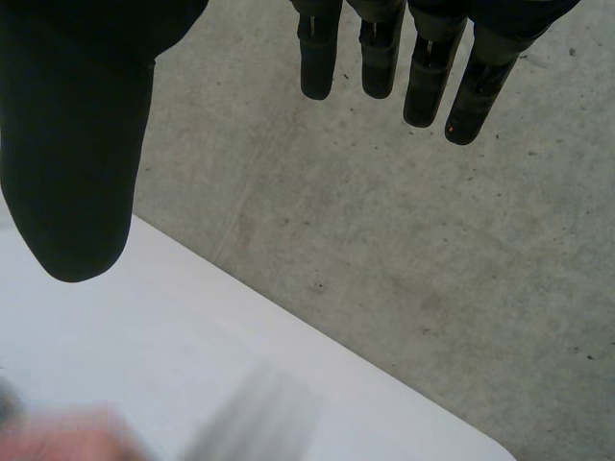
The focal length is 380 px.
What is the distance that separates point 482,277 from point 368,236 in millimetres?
200

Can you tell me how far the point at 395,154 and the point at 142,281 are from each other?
1.498 feet

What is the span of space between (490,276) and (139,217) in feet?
2.24

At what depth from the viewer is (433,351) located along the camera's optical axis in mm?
666

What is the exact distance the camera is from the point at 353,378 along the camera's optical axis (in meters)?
0.62

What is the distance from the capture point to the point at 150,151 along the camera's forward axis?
0.76 meters

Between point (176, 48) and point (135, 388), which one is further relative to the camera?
point (176, 48)

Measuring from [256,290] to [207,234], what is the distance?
0.15 metres

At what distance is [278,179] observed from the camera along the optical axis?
2.299 ft

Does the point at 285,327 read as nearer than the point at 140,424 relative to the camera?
No

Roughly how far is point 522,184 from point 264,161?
43.5 centimetres

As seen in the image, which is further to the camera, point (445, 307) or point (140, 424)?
point (445, 307)

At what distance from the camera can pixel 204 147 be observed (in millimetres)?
732

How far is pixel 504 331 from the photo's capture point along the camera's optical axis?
63.1 cm

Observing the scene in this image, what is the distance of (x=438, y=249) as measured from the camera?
0.64 m

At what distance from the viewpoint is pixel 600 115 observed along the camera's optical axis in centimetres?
55.2

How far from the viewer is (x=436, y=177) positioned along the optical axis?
626 mm

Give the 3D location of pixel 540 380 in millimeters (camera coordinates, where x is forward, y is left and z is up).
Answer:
(626, -395, -256)

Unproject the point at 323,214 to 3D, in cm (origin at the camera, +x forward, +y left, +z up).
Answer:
(68.6, -3.5, 2.3)

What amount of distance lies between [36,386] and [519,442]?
0.72m

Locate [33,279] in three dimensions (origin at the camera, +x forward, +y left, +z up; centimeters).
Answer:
(47.1, 34.0, -6.6)
